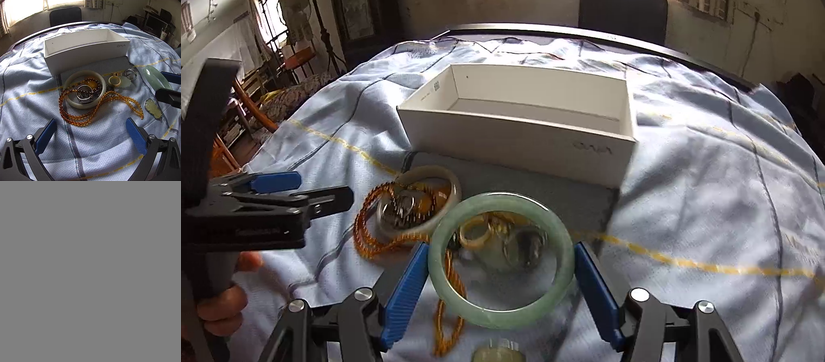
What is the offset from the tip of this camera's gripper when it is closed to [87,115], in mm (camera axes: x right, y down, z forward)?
(-6, -6, -12)

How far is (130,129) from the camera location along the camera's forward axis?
91mm

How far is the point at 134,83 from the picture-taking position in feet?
0.500

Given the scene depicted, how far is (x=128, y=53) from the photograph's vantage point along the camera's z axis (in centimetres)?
20.7

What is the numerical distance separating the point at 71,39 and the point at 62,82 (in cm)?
13.1

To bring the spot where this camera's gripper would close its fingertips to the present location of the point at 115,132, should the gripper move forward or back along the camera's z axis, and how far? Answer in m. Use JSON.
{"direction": "back", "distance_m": 0.025}

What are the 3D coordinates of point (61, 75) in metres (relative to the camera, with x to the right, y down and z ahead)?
(-0.054, -0.028, 0.148)

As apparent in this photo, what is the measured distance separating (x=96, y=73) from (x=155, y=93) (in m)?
0.097

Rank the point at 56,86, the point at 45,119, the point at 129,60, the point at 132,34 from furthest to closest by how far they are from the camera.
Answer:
1. the point at 132,34
2. the point at 129,60
3. the point at 56,86
4. the point at 45,119

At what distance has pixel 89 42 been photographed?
0.227 m

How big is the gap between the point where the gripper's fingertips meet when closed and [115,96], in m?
0.051

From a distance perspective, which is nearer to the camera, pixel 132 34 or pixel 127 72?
pixel 127 72

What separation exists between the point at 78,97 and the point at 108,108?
47 millimetres

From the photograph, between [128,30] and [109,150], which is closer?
[109,150]

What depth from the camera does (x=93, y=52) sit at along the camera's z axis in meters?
0.150

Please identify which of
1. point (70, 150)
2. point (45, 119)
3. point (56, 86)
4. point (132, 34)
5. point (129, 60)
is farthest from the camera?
point (132, 34)

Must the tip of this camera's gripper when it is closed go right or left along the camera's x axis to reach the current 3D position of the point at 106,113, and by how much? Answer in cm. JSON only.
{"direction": "right", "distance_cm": 2.2}

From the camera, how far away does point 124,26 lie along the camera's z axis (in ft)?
1.465

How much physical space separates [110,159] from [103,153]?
0.041 ft

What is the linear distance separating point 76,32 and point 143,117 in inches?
9.47

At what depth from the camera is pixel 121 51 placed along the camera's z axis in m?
0.178

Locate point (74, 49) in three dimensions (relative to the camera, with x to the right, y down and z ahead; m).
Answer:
(-0.027, -0.068, 0.129)

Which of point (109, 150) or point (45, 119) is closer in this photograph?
point (109, 150)

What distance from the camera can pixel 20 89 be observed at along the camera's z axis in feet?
0.450

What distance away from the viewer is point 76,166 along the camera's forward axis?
0.232 feet

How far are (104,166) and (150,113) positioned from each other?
0.113 meters

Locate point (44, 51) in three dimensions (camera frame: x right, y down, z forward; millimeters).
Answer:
(-85, -73, 130)
